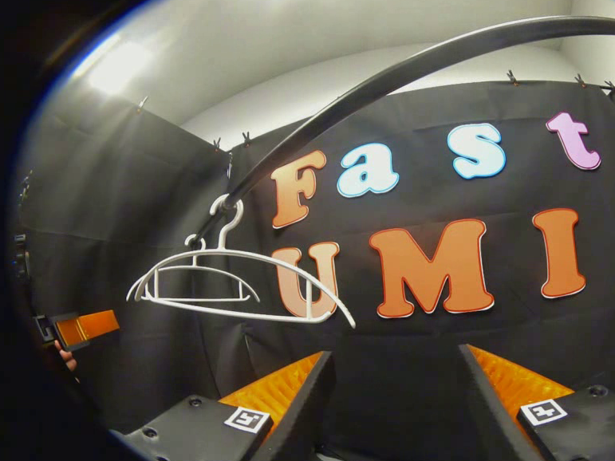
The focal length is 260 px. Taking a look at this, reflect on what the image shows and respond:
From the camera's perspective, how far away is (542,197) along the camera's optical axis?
53.4cm

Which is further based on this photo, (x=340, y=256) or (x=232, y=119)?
(x=232, y=119)

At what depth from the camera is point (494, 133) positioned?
0.671 meters

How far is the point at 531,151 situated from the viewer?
578 millimetres

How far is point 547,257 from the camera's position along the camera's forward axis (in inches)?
19.26

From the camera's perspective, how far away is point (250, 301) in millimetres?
1111

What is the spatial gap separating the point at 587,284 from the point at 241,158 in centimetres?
159.3

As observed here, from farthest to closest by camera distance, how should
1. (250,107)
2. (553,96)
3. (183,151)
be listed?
(250,107), (183,151), (553,96)

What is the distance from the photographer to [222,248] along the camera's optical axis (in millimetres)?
390

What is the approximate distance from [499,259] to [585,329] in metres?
0.407

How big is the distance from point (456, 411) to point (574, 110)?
1.409m

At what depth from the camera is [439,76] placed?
0.899 metres

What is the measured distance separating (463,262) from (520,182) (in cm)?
36.6

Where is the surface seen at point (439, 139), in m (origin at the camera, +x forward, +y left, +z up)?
(0.793, -0.456, 0.396)

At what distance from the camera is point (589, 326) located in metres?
0.337

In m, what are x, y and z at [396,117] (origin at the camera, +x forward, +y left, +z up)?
(0.924, -0.335, 0.543)

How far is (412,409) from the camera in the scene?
0.607 meters

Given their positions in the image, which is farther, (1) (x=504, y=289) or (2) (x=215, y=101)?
(2) (x=215, y=101)

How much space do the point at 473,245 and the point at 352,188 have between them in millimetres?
497

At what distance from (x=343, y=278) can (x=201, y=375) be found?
77.1cm

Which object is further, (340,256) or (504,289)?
(340,256)

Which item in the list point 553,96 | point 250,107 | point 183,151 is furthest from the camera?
point 250,107

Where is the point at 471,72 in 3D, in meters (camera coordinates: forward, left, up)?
(0.815, -0.686, 0.905)
